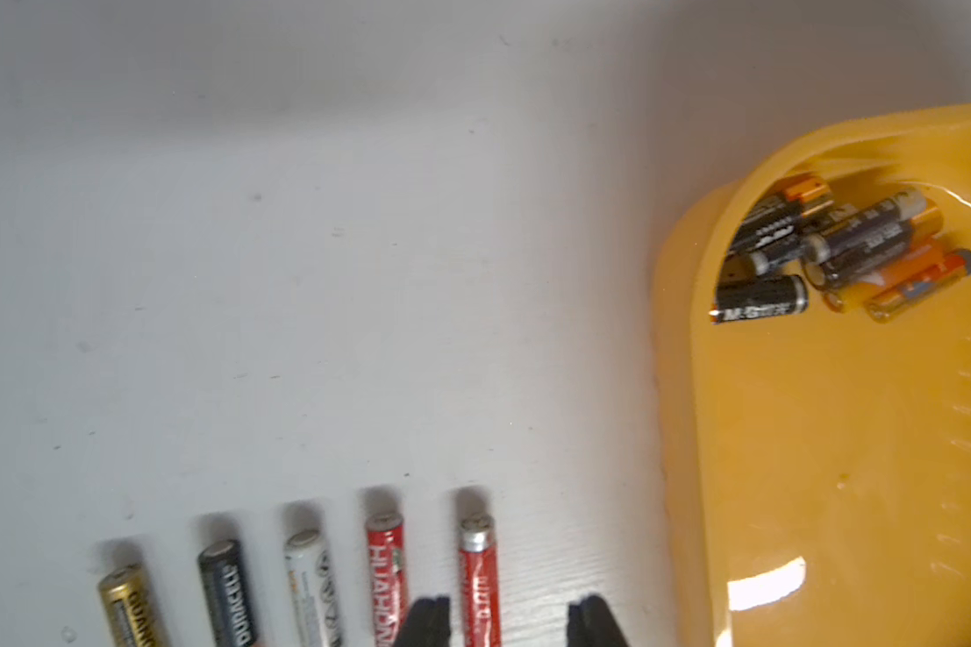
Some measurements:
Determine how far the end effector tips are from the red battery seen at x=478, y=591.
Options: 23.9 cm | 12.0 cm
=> 12.0 cm
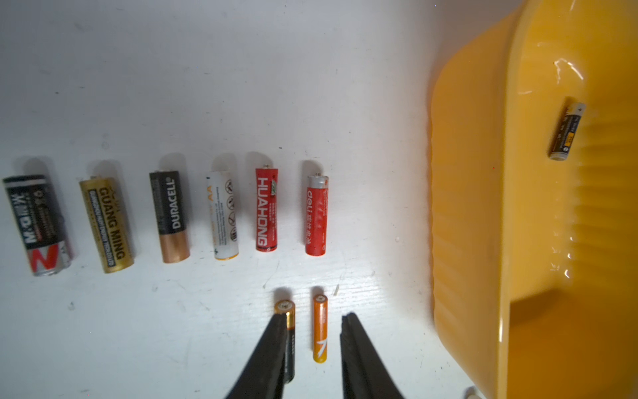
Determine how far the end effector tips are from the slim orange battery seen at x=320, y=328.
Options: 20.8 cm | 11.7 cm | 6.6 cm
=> 6.6 cm
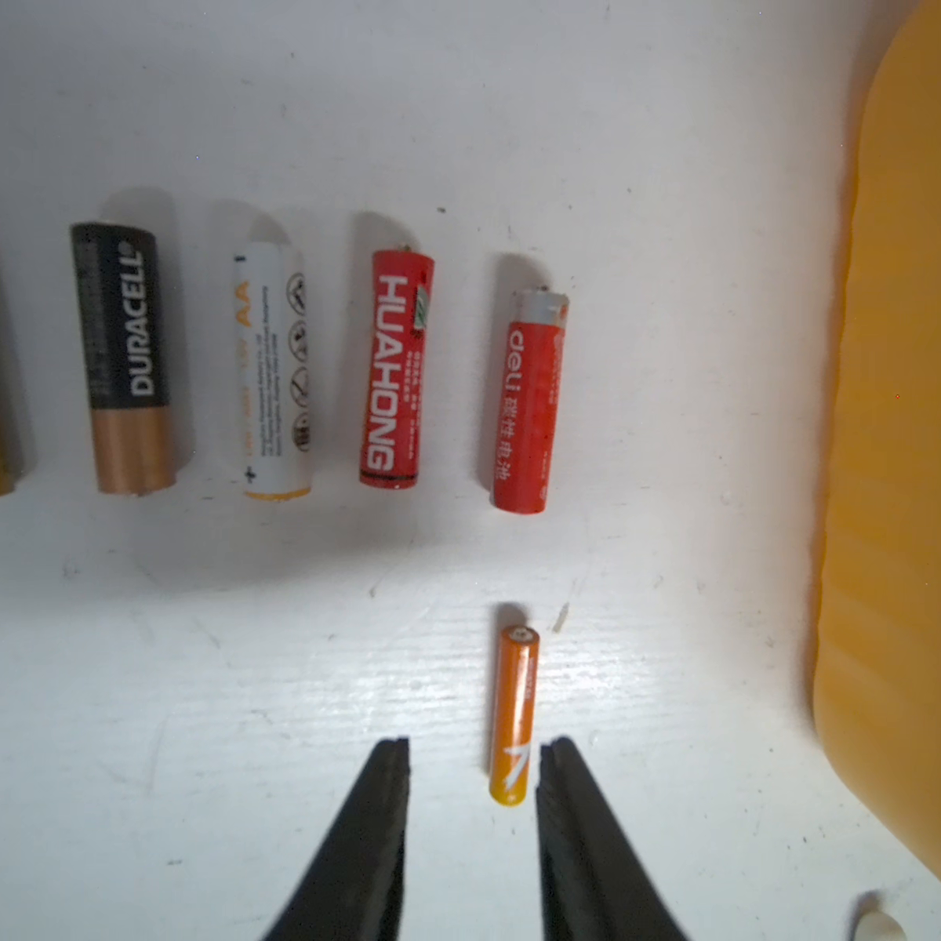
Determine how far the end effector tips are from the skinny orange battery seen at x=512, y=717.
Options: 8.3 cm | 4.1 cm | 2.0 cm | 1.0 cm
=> 4.1 cm
